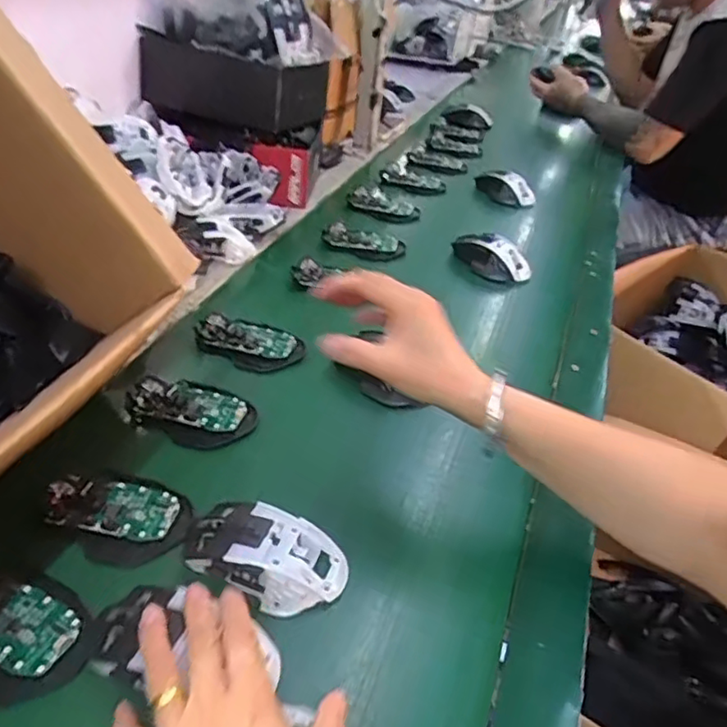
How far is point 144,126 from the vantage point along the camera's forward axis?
2.751 ft

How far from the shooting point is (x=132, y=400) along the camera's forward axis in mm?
544

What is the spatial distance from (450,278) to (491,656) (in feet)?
1.680

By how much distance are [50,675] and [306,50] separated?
0.842m

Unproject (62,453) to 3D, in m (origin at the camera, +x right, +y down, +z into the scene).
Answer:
(-0.238, 0.071, 0.477)

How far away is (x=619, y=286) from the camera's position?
4.200 feet

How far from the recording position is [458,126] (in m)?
1.352

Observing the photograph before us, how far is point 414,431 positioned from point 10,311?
0.348m

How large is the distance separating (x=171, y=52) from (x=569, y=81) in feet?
3.465

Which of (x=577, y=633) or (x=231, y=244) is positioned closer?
(x=577, y=633)

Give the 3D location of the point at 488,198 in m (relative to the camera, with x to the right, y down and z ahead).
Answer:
(0.211, -0.278, 1.020)

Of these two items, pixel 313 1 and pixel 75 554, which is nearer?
pixel 75 554

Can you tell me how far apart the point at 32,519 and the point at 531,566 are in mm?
370

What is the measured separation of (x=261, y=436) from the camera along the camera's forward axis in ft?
1.765

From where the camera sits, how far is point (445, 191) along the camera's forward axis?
3.394ft

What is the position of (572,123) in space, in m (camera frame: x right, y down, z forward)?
(0.557, -0.640, 1.611)

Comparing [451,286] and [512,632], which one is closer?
[512,632]

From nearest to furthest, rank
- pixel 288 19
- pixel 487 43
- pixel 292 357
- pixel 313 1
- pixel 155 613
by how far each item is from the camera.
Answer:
pixel 155 613 → pixel 292 357 → pixel 288 19 → pixel 313 1 → pixel 487 43

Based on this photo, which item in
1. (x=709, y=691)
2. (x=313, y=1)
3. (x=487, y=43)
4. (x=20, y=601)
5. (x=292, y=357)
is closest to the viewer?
(x=20, y=601)

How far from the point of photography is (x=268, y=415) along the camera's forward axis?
0.555 meters

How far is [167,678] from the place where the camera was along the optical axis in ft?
1.029

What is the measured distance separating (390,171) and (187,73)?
1.190 feet

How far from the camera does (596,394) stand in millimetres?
642
